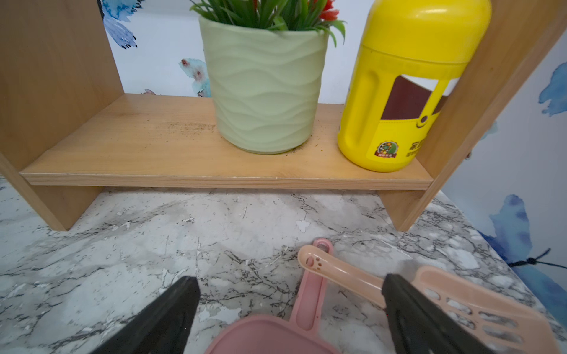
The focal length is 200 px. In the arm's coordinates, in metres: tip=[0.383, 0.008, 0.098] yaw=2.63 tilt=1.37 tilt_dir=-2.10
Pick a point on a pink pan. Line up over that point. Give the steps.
Pink pan: pixel (270, 333)
Where the gripper would land: (276, 342)
Error right in the picture ≈ -0.004 m
Error up in the picture ≈ 0.005 m
Picture right, in the arm's axes = (cos(yaw), sin(yaw)) = (cos(2.63), sin(2.63)) = (-0.872, 0.490)
Picture up, in the arm's axes = (-sin(yaw), cos(yaw)) = (-0.490, -0.872)
Move = error right × picture right + error up × picture up = -0.004 × (-0.872, 0.490) + 0.005 × (-0.490, -0.872) = (0.001, -0.006) m
New position = tip + move = (0.383, 0.008) + (0.001, -0.006) = (0.384, 0.002) m
Distance to move = √(0.001² + (-0.006)²) = 0.006 m
Lined up before moving (within 0.02 m)? 0.006 < 0.02, so yes
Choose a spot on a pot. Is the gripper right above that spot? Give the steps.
Pot: pixel (264, 92)
Where the gripper would land: (276, 342)
Error right in the picture ≈ -0.020 m
Error up in the picture ≈ 0.108 m
Picture right, in the arm's axes = (cos(yaw), sin(yaw)) = (cos(2.63), sin(2.63)) = (-0.872, 0.490)
Picture up, in the arm's axes = (-sin(yaw), cos(yaw)) = (-0.490, -0.872)
Move = error right × picture right + error up × picture up = -0.020 × (-0.872, 0.490) + 0.108 × (-0.490, -0.872) = (-0.035, -0.104) m
New position = tip + move = (0.383, 0.008) + (-0.035, -0.104) = (0.348, -0.096) m
Distance to move = √((-0.035)² + (-0.104)²) = 0.110 m
Lined up (within 0.02 m)? 0.110 ≥ 0.02, so no
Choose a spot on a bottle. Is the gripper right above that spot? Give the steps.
Bottle: pixel (399, 107)
Where the gripper would land: (276, 342)
Error right in the picture ≈ 0.077 m
Error up in the picture ≈ 0.097 m
Picture right, in the arm's axes = (cos(yaw), sin(yaw)) = (cos(2.63), sin(2.63)) = (-0.872, 0.490)
Picture up, in the arm's axes = (-sin(yaw), cos(yaw)) = (-0.490, -0.872)
Move = error right × picture right + error up × picture up = 0.077 × (-0.872, 0.490) + 0.097 × (-0.490, -0.872) = (-0.115, -0.047) m
New position = tip + move = (0.383, 0.008) + (-0.115, -0.047) = (0.268, -0.039) m
Distance to move = √((-0.115)² + (-0.047)²) = 0.124 m
Lined up (within 0.02 m)? 0.124 ≥ 0.02, so no
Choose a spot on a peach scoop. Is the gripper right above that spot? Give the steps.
Peach scoop: pixel (459, 294)
Where the gripper would land: (276, 342)
Error right in the picture ≈ 0.154 m
Error up in the picture ≈ 0.032 m
Picture right, in the arm's axes = (cos(yaw), sin(yaw)) = (cos(2.63), sin(2.63)) = (-0.872, 0.490)
Picture up, in the arm's axes = (-sin(yaw), cos(yaw)) = (-0.490, -0.872)
Move = error right × picture right + error up × picture up = 0.154 × (-0.872, 0.490) + 0.032 × (-0.490, -0.872) = (-0.150, 0.048) m
New position = tip + move = (0.383, 0.008) + (-0.150, 0.048) = (0.233, 0.056) m
Distance to move = √((-0.150)² + 0.048²) = 0.157 m
Lined up (within 0.02 m)? 0.157 ≥ 0.02, so no
